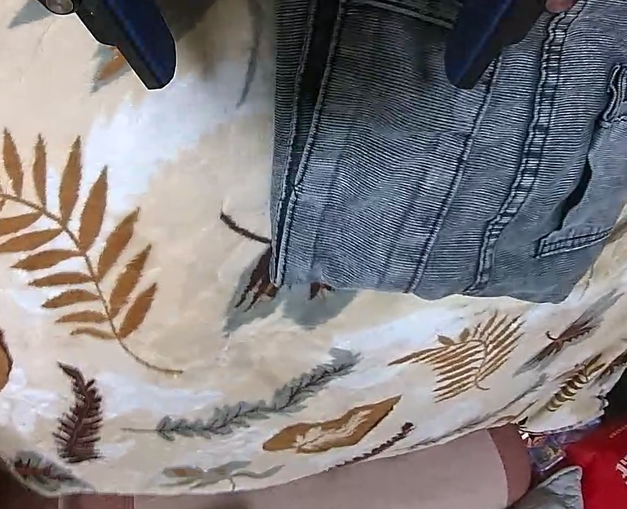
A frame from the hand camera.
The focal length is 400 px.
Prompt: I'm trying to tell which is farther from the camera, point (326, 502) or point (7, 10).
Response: Point (326, 502)

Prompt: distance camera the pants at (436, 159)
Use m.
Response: About 0.158 m

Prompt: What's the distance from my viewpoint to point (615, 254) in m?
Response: About 0.327 m

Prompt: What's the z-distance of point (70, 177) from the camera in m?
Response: About 0.160 m

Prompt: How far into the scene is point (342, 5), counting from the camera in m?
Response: About 0.122 m

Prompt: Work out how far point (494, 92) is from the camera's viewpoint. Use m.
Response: About 0.142 m

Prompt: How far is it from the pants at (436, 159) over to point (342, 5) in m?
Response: About 0.074 m

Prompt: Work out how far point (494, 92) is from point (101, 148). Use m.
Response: About 0.172 m

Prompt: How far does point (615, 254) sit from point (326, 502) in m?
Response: About 0.521 m

